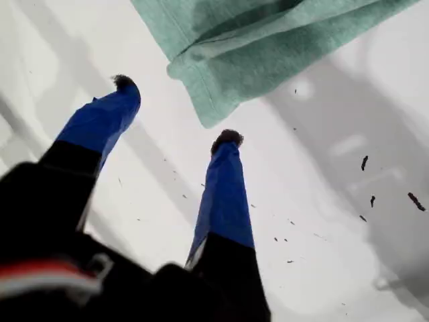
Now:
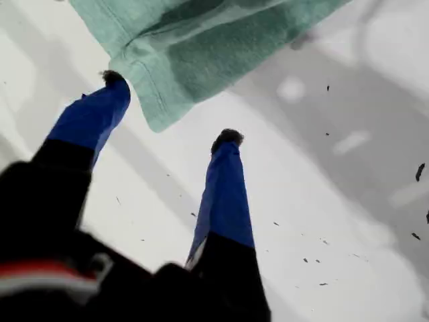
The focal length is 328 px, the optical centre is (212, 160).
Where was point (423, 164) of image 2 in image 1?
[367, 156]
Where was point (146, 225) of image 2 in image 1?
[142, 206]
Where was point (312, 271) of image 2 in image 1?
[281, 249]
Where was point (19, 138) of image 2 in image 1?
[35, 122]
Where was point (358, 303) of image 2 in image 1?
[319, 280]
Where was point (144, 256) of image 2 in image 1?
[137, 236]
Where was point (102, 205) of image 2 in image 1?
[104, 187]
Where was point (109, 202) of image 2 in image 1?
[111, 184]
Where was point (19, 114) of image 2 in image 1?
[38, 100]
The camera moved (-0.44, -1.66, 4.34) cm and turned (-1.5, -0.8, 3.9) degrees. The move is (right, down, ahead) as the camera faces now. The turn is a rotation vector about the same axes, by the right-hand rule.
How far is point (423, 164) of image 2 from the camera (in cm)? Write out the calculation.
Same point in image 1: (367, 156)
Lens distortion: small
Corrected for the turn = (367, 156) rotated by (1.5, 0.8, -3.9) degrees = (372, 137)
Parallax in x = 372 - 423 = -51 px
Pixels from centre = 372 - 212 = 160 px
Depth = (focal length * move right - pixels from centre * move ahead) / parallax = (328 * (-0.44) - 160 * 4.34) / (-51) = (-144.32 - 694.4) / (-51) = -838.72 / (-51) = 16.4 cm
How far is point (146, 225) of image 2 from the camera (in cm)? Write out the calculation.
Same point in image 1: (142, 206)
Lens distortion: small
Corrected for the turn = (142, 206) rotated by (1.5, 0.8, -3.9) degrees = (150, 202)
Parallax in y = 202 - 225 = -23 px
Pixels from centre = 202 - 160 = 42 px
Depth = (focal length * move down - pixels from centre * move ahead) / parallax = (328 * (-1.66) - 42 * 4.34) / (-23) = (-544.48 - 182.28) / (-23) = -726.76 / (-23) = 31.6 cm
